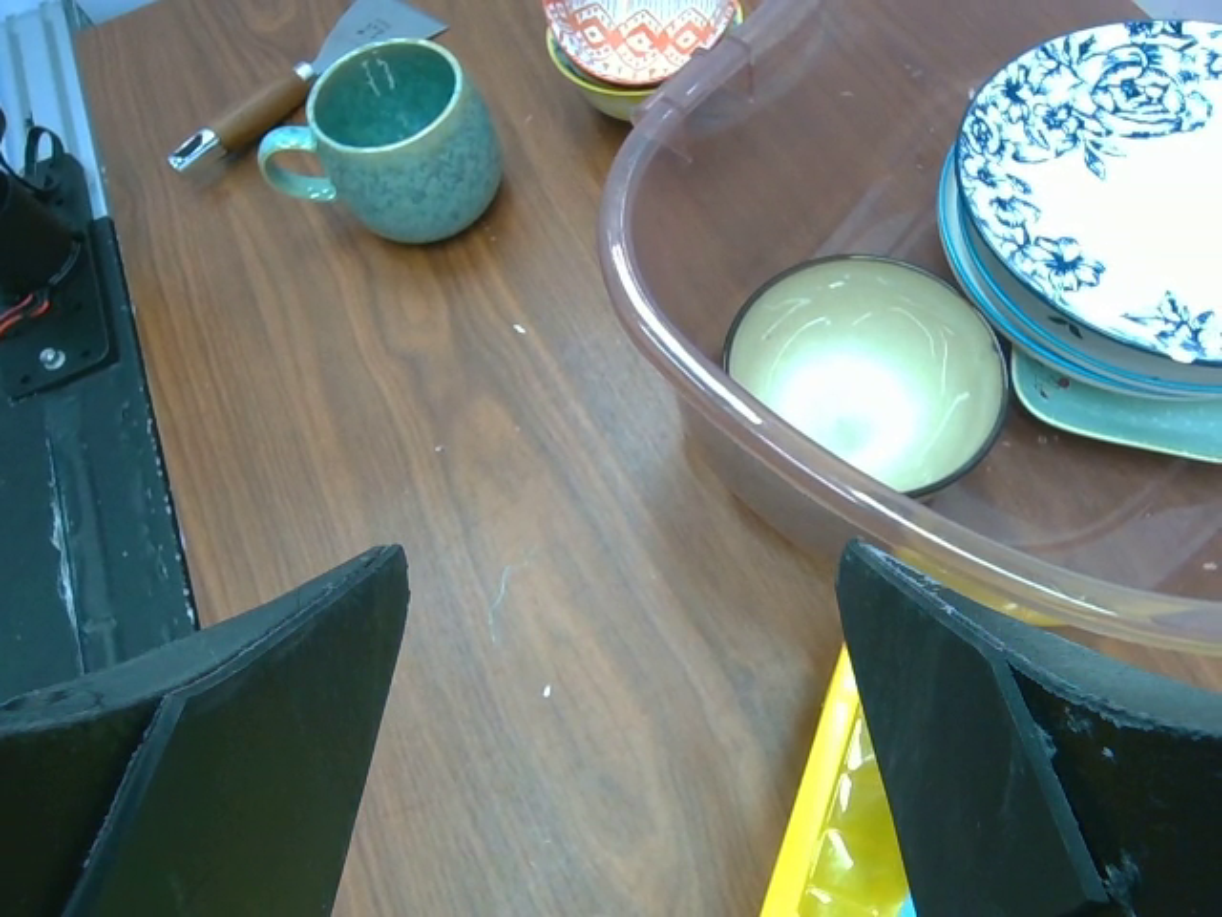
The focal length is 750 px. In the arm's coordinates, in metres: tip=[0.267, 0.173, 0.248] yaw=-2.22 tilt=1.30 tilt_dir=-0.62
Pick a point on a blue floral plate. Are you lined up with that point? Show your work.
Blue floral plate: at (1089, 157)
Where the gripper would land if it went straight down: (670, 707)
Error right in the picture ≈ 0.219 m
Error up in the picture ≈ 0.253 m
Picture right, in the arm's axes = (cos(yaw), sin(yaw)) = (cos(-2.22), sin(-2.22)) = (-0.605, -0.797)
Picture up, in the arm's axes = (-sin(yaw), cos(yaw)) = (0.797, -0.605)
Move = error right · picture right + error up · picture up = 0.219 · (-0.605, -0.797) + 0.253 · (0.797, -0.605) = (0.069, -0.328) m
Target = tip + move = (0.267, 0.173) + (0.069, -0.328) = (0.336, -0.155) m
Length of the move = √(0.069² + (-0.328)²) = 0.335 m
Lined up (within 0.02 m)? 0.335 ≥ 0.02, so no
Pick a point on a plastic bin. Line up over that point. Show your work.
Plastic bin: at (795, 144)
Where the gripper would land if it went straight down: (670, 707)
Error right in the picture ≈ 0.074 m
Error up in the picture ≈ 0.267 m
Picture right, in the arm's axes = (cos(yaw), sin(yaw)) = (cos(-2.22), sin(-2.22)) = (-0.605, -0.797)
Picture up, in the arm's axes = (-sin(yaw), cos(yaw)) = (0.797, -0.605)
Move = error right · picture right + error up · picture up = 0.074 · (-0.605, -0.797) + 0.267 · (0.797, -0.605) = (0.168, -0.221) m
Target = tip + move = (0.267, 0.173) + (0.168, -0.221) = (0.435, -0.048) m
Length of the move = √(0.168² + (-0.221)²) = 0.278 m
Lined up already (within 0.02 m)? 0.278 ≥ 0.02, so no
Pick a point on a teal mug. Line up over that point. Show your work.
Teal mug: at (405, 115)
Where the gripper would land if it went straight down: (670, 707)
Error right in the picture ≈ -0.159 m
Error up in the picture ≈ 0.353 m
Picture right, in the arm's axes = (cos(yaw), sin(yaw)) = (cos(-2.22), sin(-2.22)) = (-0.605, -0.797)
Picture up, in the arm's axes = (-sin(yaw), cos(yaw)) = (0.797, -0.605)
Move = error right · picture right + error up · picture up = -0.159 · (-0.605, -0.797) + 0.353 · (0.797, -0.605) = (0.378, -0.087) m
Target = tip + move = (0.267, 0.173) + (0.378, -0.087) = (0.645, 0.086) m
Length of the move = √(0.378² + (-0.087)²) = 0.388 m
Lined up already (within 0.02 m)? 0.388 ≥ 0.02, so no
